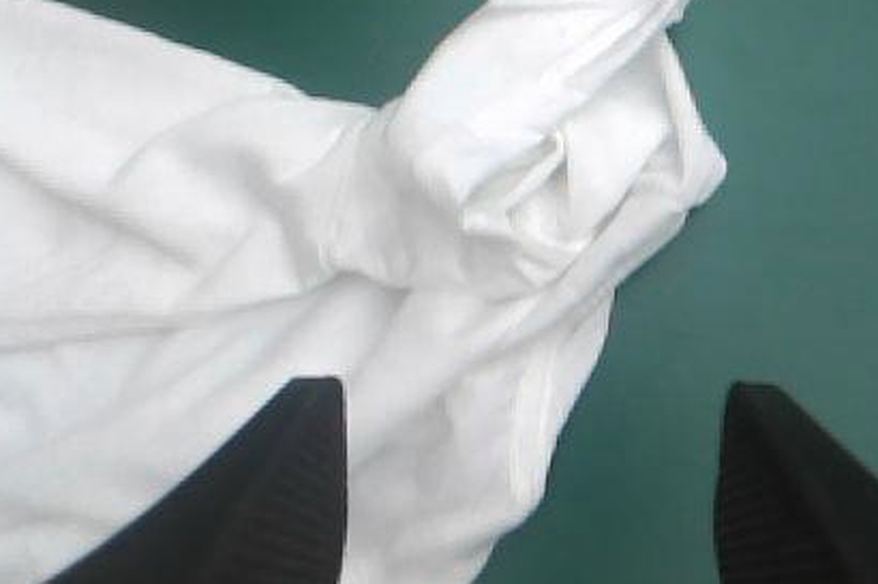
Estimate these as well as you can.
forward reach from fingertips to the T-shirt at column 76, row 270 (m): 0.208
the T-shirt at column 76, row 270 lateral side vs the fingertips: left
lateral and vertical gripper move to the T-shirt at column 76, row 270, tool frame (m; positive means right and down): [-0.146, 0.077]
